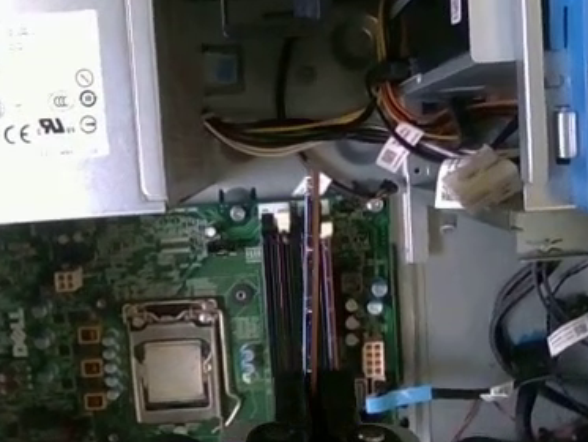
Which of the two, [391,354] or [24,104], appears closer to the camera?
[24,104]

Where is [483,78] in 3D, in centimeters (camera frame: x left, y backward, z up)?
(-6.8, -22.6, 5.1)

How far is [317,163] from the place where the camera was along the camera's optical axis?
1.101ft

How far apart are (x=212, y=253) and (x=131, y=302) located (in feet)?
0.169

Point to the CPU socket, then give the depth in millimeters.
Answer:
[175, 371], 331 millimeters

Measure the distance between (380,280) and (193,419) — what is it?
125 mm

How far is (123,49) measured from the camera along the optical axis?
0.585 feet

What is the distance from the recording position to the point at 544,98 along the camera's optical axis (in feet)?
0.586

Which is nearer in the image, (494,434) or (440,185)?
(440,185)

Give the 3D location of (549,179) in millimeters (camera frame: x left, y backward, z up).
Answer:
(-75, -186, 12)

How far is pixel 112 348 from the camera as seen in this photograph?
0.332 m

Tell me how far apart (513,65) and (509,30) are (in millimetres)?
14

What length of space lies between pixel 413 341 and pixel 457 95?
0.448 feet

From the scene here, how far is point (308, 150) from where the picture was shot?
0.335 meters

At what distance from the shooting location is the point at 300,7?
0.183 metres

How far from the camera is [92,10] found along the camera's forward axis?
0.177 meters

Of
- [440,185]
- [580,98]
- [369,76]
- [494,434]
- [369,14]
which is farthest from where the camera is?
[494,434]

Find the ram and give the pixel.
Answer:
(311, 272)

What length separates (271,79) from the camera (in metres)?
0.331
